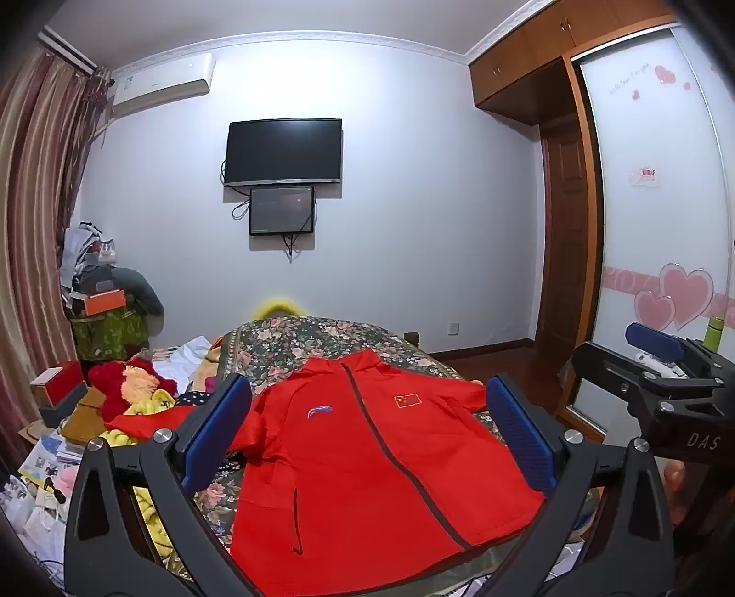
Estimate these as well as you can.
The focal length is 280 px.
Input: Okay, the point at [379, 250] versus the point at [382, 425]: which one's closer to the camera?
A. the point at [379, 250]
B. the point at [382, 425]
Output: B
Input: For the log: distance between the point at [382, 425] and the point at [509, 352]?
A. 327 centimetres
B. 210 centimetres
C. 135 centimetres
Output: B
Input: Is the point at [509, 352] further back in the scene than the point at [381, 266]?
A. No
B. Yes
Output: B
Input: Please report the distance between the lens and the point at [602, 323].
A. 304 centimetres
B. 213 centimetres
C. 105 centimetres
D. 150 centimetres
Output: C
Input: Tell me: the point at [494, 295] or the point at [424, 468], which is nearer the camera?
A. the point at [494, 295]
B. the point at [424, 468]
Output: B
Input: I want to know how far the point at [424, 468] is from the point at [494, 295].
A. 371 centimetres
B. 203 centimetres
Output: B
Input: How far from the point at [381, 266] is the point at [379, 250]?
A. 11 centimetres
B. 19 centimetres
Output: A
